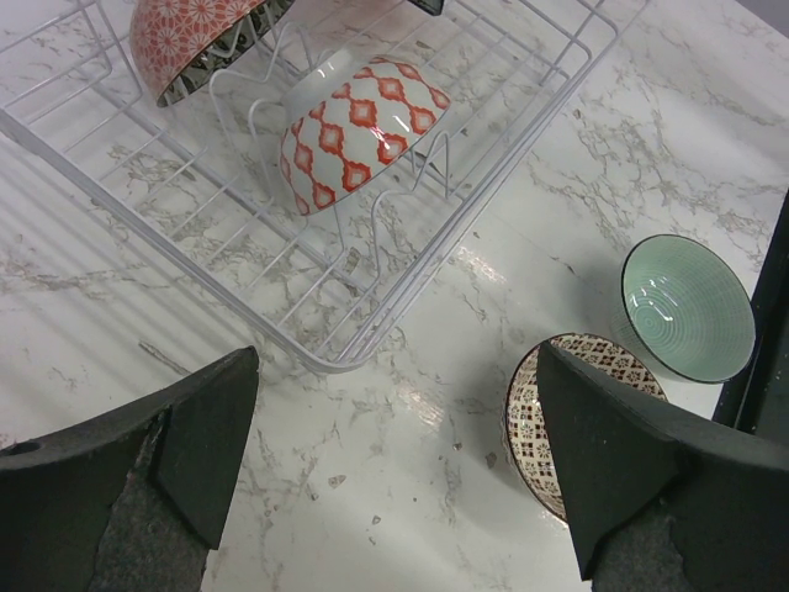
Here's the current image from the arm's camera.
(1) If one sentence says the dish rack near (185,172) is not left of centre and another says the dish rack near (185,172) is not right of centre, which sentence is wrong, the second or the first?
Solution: the first
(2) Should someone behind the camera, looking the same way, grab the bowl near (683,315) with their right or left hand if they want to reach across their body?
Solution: left
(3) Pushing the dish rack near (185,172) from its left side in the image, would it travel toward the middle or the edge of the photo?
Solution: the middle
